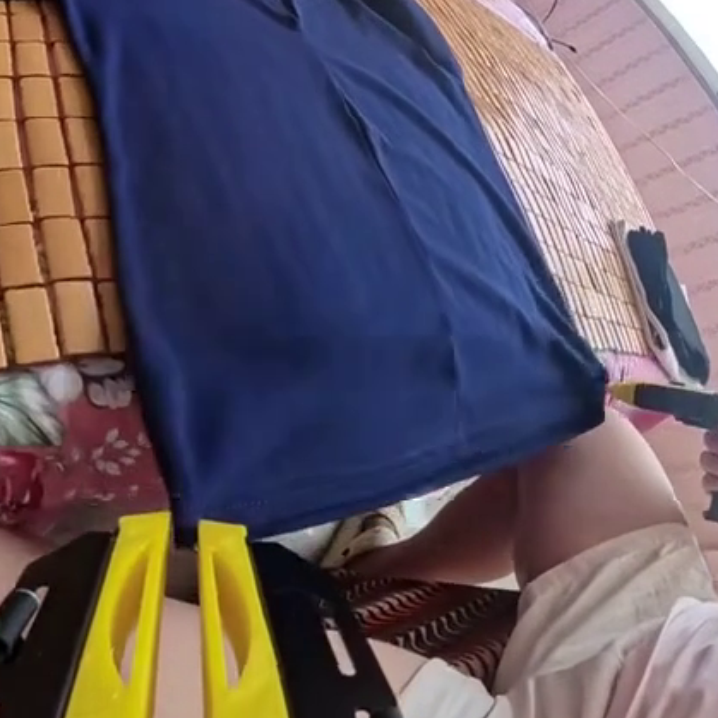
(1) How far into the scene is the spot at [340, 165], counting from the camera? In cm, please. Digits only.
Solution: 42.6
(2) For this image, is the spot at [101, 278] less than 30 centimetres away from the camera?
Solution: Yes.
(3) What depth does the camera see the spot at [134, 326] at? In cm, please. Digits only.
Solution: 25.5
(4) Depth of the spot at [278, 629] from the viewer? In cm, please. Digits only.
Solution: 7.9
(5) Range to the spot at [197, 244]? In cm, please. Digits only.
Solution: 30.6
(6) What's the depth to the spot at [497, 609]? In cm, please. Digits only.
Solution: 50.5
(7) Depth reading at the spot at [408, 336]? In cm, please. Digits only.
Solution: 40.7
